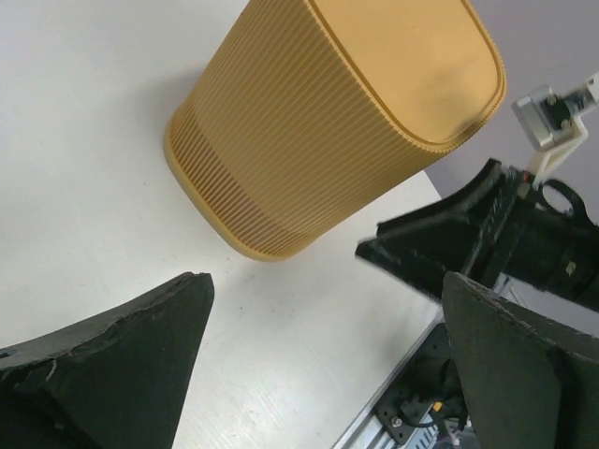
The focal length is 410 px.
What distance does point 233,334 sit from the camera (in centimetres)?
49.4

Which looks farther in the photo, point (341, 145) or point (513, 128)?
point (513, 128)

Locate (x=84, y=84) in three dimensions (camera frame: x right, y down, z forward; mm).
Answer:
(-248, -162, 497)

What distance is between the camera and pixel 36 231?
1.420ft

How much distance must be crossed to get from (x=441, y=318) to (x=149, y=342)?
620 mm

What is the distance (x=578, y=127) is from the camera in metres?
0.25

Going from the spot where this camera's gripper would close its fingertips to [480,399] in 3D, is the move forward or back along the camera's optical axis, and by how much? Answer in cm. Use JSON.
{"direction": "back", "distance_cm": 4.1}

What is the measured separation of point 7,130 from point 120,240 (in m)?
0.16

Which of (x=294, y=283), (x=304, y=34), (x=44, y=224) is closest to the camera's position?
(x=304, y=34)

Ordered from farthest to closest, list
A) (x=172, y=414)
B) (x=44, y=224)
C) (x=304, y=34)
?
(x=44, y=224) > (x=304, y=34) > (x=172, y=414)

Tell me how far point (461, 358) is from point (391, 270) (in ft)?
0.57

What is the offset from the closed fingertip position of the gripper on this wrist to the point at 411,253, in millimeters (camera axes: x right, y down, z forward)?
(71, 0, 139)

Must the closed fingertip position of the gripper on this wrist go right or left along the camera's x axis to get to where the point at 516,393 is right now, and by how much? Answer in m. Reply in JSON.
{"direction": "right", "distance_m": 0.039}

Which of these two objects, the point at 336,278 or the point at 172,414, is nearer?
the point at 172,414

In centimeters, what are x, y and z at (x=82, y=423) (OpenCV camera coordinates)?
(-4.0, 3.7, 7.8)

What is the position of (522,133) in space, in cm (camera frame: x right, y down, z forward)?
(36.3, -14.8, 64.6)

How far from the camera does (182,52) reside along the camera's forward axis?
571 millimetres

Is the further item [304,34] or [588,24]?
[588,24]

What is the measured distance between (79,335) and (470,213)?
0.760 feet

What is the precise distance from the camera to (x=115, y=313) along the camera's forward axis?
10.4 cm

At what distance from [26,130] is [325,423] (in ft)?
1.57

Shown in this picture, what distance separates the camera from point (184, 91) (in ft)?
1.83

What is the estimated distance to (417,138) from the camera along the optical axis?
34.7cm

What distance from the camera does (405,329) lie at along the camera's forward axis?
2.012 ft

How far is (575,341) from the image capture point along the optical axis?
0.08 m

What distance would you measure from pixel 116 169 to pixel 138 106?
90mm

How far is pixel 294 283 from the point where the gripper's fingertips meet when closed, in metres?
0.41
